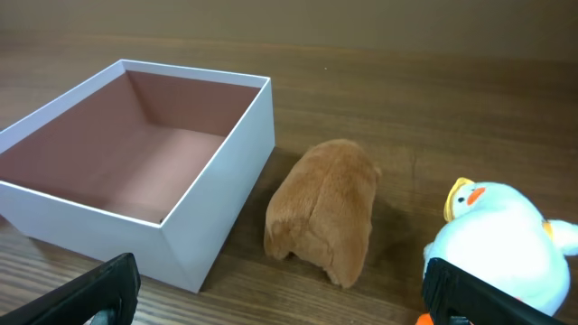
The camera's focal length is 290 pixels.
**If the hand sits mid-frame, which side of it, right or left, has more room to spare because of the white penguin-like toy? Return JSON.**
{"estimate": "left"}

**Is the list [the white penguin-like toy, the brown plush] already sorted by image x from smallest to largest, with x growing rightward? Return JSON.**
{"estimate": "no"}

